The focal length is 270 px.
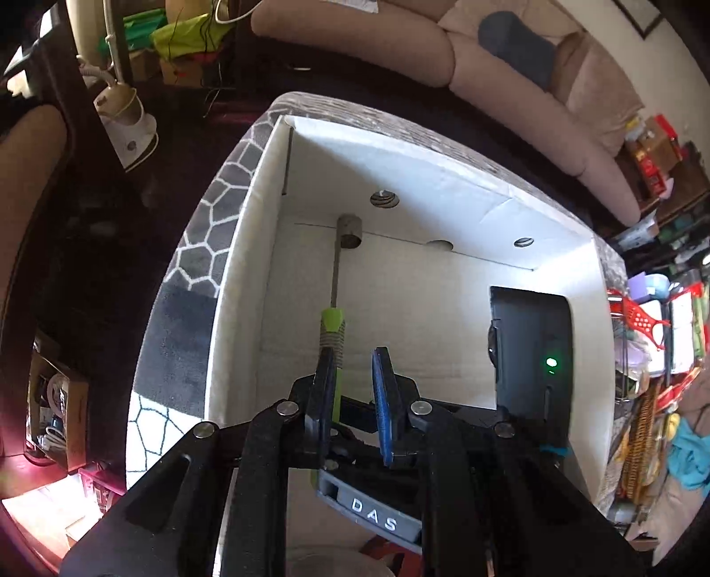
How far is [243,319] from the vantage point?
0.115m

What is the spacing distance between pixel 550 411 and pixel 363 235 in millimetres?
197

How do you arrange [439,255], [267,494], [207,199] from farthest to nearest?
[439,255], [207,199], [267,494]

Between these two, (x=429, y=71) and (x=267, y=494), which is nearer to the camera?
(x=267, y=494)

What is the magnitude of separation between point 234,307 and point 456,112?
872 mm

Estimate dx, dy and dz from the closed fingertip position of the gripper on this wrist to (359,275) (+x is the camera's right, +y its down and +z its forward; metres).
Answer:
(0.006, -0.043, 0.093)

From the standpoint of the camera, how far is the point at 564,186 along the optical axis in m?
0.790

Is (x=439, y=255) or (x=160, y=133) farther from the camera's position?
(x=160, y=133)

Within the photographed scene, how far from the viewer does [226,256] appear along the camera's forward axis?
20.5 cm

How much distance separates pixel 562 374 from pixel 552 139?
99.2 cm

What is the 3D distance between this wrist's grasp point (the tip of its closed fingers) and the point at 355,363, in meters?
0.075

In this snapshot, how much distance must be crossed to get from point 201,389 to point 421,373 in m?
0.174

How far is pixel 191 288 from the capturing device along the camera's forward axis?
7.46 inches

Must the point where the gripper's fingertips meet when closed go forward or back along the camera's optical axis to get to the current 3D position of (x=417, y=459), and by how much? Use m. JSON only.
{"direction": "back", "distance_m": 0.065}

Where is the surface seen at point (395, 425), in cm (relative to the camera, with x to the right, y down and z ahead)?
(1.3, 4.2, 7.5)

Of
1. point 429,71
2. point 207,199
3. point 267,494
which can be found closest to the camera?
point 267,494

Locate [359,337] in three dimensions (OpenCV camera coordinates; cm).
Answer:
(0.5, 4.0, 20.8)

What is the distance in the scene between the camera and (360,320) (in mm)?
213

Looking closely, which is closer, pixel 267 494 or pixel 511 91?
pixel 267 494

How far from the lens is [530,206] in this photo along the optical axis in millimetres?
185

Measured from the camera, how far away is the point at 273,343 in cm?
18.6

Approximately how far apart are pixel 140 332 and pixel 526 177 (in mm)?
1295

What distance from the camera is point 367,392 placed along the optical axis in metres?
0.196

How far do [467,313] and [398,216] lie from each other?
4.51 inches

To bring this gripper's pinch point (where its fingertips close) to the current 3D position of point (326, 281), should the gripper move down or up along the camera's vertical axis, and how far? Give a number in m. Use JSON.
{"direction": "up", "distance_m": 0.039}

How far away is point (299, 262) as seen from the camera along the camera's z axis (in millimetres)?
210

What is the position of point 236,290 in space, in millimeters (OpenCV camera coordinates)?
(-46, 2, 103)
